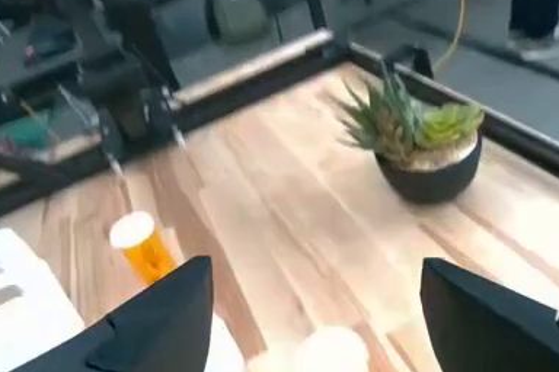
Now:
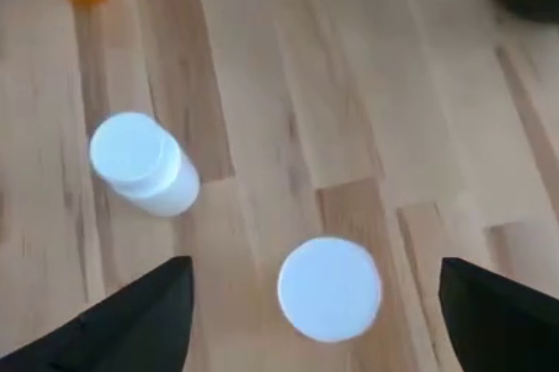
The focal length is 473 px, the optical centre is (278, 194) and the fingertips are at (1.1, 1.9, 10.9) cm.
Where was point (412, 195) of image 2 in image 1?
[394, 322]
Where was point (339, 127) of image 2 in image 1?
[330, 296]
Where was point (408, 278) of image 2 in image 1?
out of view
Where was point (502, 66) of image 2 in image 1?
[427, 232]
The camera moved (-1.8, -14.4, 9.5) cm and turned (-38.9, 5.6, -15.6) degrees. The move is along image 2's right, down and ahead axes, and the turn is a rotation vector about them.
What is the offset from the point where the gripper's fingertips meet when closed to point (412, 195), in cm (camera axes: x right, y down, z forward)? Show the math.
Match in image 1: (394, 322)
Lens distortion: small
Corrected for the turn = (394, 322) rotated by (38.9, -5.6, 15.6) degrees = (354, 12)
Disparity in y = 12 - 195 = -183 px
Pixels from centre = 12 - 194 = -182 px
Depth = (focal length * move down - pixels from centre * move ahead) / disparity = (473 * (-14.4) - (-182) * 9.5) / (-183) = (-6811.2 - (-1729)) / (-183) = -5082.2 / (-183) = 27.8 cm
Right of the camera = (x - centre x) * depth / focal length = (412 - 278) * 27.8 / 473 = 7.9 cm
Down from the camera = (y - centre y) * depth / focal length = (195 - 194) * 27.8 / 473 = 0.1 cm
From the fingertips = (right, down, depth) - fingertips = (7.9, 0.1, 27.8) - (1.1, 1.9, 10.9) = (6.8, -1.8, 16.9) cm
Between the fingers? no
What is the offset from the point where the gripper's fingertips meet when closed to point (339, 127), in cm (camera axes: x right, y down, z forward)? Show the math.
Match in image 1: (330, 296)
Lens distortion: small
Corrected for the turn = (330, 296) rotated by (38.9, -5.6, 15.6) degrees = (301, -35)
Disparity in y = -35 - 127 = -162 px
Pixels from centre = -35 - 194 = -229 px
Depth = (focal length * move down - pixels from centre * move ahead) / disparity = (473 * (-14.4) - (-229) * 9.5) / (-162) = (-6811.2 - (-2175.5)) / (-162) = -4635.7 / (-162) = 28.6 cm
Right of the camera = (x - centre x) * depth / focal length = (339 - 278) * 28.6 / 473 = 3.7 cm
Down from the camera = (y - centre y) * depth / focal length = (127 - 194) * 28.6 / 473 = -4.1 cm
From the fingertips = (right, down, depth) - fingertips = (3.7, -4.1, 28.6) - (1.1, 1.9, 10.9) = (2.6, -6.0, 17.7) cm
Between the fingers? no
